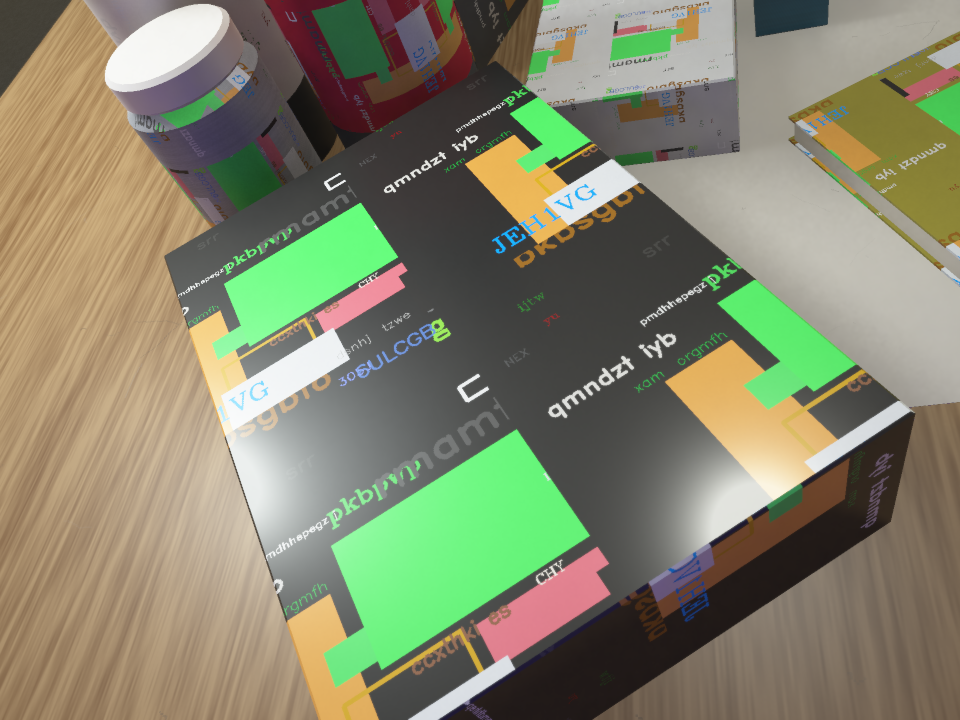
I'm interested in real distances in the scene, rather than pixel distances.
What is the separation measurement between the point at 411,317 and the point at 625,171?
8.7cm

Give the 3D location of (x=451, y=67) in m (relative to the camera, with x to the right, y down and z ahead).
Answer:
(-0.013, -0.131, 0.354)

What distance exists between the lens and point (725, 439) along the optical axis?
0.196m

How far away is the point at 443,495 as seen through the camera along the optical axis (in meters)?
0.211

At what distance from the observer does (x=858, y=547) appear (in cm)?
23.1

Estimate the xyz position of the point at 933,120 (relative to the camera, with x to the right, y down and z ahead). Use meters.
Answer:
(0.173, -0.091, 0.302)

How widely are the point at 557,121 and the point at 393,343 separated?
0.108m

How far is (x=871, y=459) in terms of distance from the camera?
193 millimetres

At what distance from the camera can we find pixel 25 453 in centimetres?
36.6

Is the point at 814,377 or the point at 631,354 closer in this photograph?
the point at 814,377

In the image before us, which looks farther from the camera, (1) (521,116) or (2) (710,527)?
(1) (521,116)

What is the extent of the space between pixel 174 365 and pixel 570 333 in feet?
0.721

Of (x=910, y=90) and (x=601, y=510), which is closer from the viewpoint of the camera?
(x=601, y=510)

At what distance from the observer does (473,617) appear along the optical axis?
0.619ft

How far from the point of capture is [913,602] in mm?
219

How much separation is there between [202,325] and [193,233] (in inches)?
6.56

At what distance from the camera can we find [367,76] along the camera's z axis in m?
0.338
